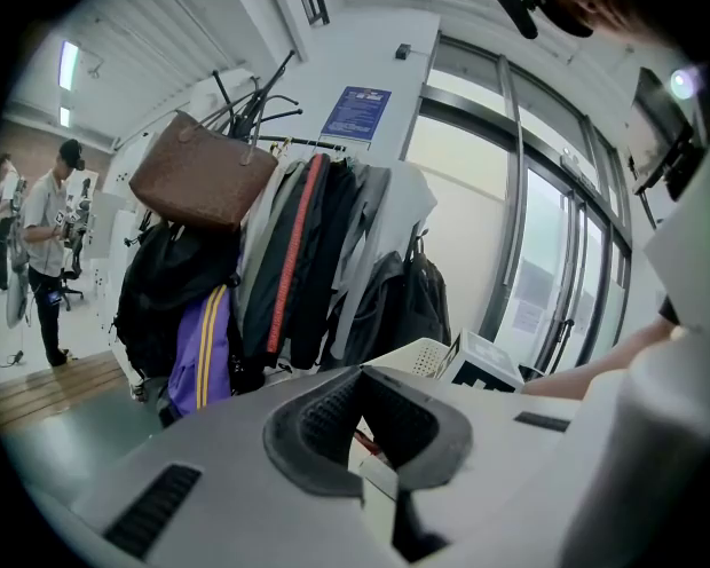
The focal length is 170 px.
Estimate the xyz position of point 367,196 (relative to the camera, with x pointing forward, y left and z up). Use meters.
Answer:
(0.496, -0.036, 0.270)

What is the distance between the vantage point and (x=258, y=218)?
467 mm

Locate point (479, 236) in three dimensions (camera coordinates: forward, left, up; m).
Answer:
(1.041, -0.878, 0.337)

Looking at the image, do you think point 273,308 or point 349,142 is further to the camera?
point 349,142

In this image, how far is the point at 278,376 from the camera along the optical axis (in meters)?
0.70

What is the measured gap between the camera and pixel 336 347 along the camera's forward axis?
47.0cm

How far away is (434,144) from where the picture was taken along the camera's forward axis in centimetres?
104.7

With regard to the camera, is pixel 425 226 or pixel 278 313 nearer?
pixel 278 313

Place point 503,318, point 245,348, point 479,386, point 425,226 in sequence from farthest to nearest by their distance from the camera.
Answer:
point 503,318, point 425,226, point 245,348, point 479,386

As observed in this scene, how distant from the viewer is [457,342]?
0.14m

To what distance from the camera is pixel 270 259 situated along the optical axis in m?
0.45

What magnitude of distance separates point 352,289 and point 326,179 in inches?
13.79

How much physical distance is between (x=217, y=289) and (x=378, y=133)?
102.1 cm

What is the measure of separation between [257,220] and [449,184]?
1253 millimetres

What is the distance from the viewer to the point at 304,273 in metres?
0.49

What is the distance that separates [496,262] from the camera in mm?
1031

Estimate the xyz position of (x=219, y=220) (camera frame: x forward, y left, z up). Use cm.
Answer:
(32.2, 30.8, 14.4)

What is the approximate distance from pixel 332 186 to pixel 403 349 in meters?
0.50

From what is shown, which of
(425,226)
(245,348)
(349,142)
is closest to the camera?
(245,348)

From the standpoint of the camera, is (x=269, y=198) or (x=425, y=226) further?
(x=425, y=226)

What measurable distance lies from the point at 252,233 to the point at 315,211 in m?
0.20

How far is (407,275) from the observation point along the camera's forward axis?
54.4 centimetres

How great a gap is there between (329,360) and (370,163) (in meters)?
0.80
